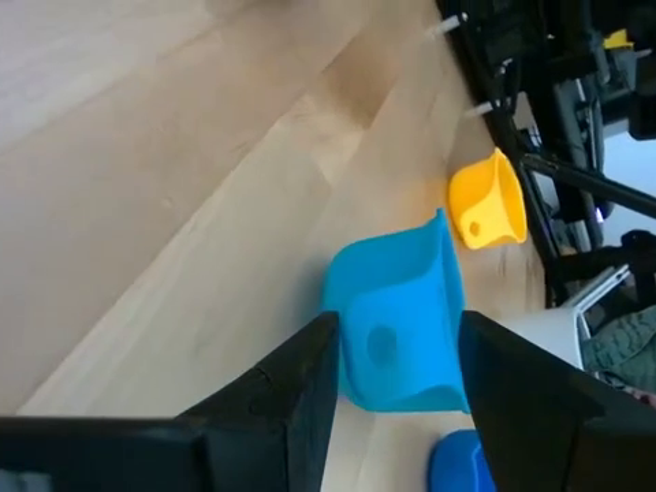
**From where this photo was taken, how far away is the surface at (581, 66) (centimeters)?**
79.4

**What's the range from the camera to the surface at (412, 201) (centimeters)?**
32.3

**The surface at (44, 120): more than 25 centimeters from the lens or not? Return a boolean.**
false

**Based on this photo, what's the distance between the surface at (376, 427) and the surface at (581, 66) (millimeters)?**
840

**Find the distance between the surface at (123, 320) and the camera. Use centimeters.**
13.5

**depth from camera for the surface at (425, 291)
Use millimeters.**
153

